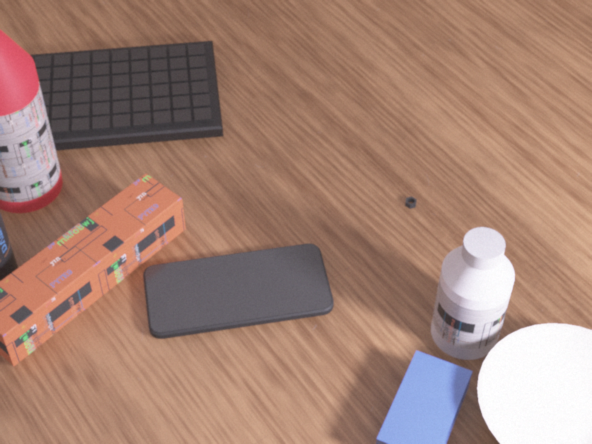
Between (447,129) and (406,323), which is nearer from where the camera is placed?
(406,323)

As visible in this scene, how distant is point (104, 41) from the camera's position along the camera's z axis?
1062 mm

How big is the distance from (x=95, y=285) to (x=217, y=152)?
0.636 feet

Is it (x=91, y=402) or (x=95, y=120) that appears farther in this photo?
(x=95, y=120)

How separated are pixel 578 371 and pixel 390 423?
0.159 metres

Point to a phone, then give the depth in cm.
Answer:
[236,291], 84.0 cm

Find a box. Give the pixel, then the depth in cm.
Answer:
[85, 264], 81.5 cm

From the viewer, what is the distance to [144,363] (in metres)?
0.803

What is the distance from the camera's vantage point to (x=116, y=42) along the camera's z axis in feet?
3.480

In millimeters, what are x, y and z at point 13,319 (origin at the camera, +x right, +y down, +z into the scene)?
(-215, 74, 780)

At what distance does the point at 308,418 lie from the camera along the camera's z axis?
2.532 ft

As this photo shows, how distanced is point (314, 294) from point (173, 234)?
137mm

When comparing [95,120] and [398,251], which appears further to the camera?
[95,120]

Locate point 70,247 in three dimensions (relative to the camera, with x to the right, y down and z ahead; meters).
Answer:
(-0.182, 0.021, 0.826)

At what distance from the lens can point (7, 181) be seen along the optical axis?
0.874 m

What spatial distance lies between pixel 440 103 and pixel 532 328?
0.297 metres

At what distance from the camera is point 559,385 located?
2.582 feet

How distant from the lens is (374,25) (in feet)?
3.547

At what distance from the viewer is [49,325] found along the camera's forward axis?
80.9 cm
